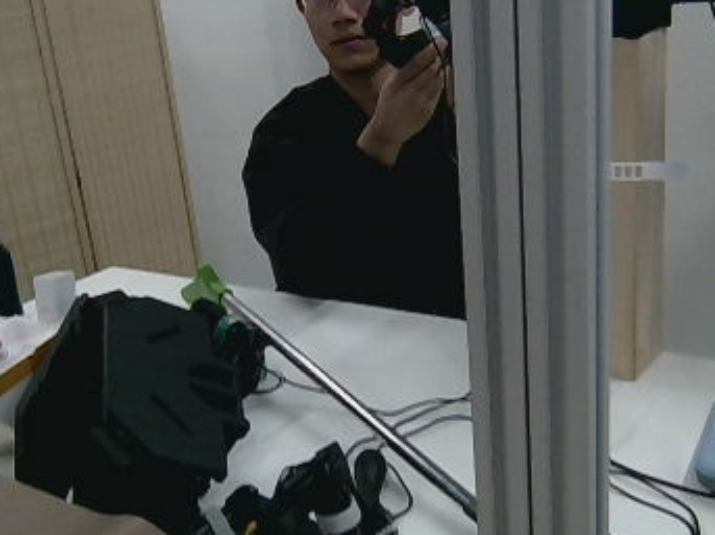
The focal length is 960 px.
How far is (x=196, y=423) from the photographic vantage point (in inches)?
36.25

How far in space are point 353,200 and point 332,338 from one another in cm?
22.6

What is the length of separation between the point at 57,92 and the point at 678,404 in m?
1.718

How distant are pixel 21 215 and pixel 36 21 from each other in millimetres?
455

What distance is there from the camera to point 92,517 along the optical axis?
2.604 ft

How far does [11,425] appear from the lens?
3.492 feet

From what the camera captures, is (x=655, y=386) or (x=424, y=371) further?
(x=424, y=371)

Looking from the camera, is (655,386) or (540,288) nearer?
(540,288)

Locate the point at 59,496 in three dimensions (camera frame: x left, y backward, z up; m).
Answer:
(0.279, -0.883, -0.215)

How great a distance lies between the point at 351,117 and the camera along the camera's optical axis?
153.4 centimetres

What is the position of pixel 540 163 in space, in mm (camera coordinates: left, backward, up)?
(-79, -425, 45)

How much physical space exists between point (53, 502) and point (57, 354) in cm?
20.2

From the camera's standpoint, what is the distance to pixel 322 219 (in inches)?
59.30

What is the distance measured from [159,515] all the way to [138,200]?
1.797 meters

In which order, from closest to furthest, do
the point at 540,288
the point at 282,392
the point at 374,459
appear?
the point at 540,288
the point at 374,459
the point at 282,392

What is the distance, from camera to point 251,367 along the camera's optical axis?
1.164 m

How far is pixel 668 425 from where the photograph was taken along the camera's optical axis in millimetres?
1068

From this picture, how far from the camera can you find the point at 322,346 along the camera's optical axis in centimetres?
137.7

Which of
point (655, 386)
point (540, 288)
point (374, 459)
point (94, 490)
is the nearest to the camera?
point (540, 288)

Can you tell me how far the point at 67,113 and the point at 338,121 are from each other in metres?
1.063

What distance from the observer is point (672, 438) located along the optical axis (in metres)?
1.044

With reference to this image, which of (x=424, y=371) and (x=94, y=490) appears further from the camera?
(x=424, y=371)

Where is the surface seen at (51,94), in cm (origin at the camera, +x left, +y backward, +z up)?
(73.7, -229.9, 41.6)
